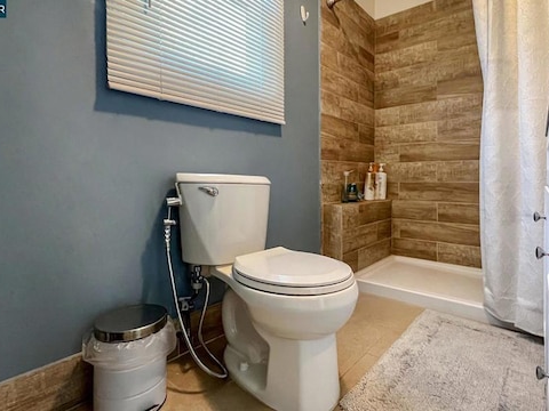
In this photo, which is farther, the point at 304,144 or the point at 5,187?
the point at 304,144

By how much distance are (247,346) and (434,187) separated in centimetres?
178

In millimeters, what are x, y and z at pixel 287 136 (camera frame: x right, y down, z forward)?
(83, -395, 1709)

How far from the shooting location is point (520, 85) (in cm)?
121

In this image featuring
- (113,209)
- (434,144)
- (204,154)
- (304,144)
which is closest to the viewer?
(113,209)

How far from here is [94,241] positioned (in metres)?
1.07

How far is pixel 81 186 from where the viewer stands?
1049mm

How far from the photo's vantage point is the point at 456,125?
2.03m

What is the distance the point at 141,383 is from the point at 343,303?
68 cm

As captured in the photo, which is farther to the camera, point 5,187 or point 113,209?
point 113,209

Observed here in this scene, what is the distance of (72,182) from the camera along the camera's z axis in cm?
103

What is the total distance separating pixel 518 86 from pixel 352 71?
1.17m

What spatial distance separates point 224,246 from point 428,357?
3.07 ft

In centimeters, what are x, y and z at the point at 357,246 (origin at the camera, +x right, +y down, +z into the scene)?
(57, 28, 199)

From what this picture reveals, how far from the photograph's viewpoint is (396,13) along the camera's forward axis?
7.55ft

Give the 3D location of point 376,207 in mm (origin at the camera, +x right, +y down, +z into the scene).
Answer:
(772, 13, 2176)

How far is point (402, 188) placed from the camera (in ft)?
7.64

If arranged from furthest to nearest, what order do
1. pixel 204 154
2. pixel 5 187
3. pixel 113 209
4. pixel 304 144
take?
1. pixel 304 144
2. pixel 204 154
3. pixel 113 209
4. pixel 5 187

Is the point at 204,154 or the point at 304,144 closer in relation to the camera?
the point at 204,154

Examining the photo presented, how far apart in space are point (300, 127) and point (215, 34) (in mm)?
669

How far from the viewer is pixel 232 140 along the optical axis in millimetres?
1447

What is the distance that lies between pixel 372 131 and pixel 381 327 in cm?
160

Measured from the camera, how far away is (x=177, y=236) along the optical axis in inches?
49.8
